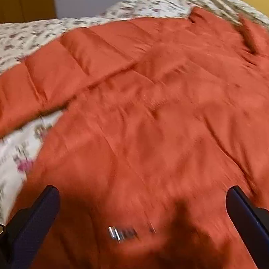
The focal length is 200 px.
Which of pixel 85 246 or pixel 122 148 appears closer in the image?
pixel 85 246

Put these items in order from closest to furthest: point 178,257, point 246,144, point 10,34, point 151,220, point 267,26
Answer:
point 178,257 < point 151,220 < point 246,144 < point 10,34 < point 267,26

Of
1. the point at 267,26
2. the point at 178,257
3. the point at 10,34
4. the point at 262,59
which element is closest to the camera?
the point at 178,257

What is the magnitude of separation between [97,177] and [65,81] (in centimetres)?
13.9

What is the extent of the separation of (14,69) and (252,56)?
0.42 m

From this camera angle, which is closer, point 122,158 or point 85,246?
point 85,246

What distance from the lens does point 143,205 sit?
0.509 ft

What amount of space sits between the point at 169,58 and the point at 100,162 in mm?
184

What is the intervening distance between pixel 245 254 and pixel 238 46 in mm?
359

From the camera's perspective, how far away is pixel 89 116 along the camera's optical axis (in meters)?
0.20

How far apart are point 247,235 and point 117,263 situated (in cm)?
9.1

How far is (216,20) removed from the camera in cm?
36.1

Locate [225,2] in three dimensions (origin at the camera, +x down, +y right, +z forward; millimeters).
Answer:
(-634, 430, 761)

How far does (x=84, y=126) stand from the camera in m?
0.19

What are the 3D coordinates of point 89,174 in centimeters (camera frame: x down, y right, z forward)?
(3.3, -3.7, 16.2)

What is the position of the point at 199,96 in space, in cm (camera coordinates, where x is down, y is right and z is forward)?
(-4.1, 7.0, 21.1)

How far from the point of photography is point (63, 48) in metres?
0.29

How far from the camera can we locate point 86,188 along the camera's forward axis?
15.4cm

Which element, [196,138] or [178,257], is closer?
[178,257]

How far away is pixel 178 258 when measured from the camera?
4.92 inches

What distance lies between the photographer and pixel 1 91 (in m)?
0.24

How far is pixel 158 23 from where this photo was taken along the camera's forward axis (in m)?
0.35
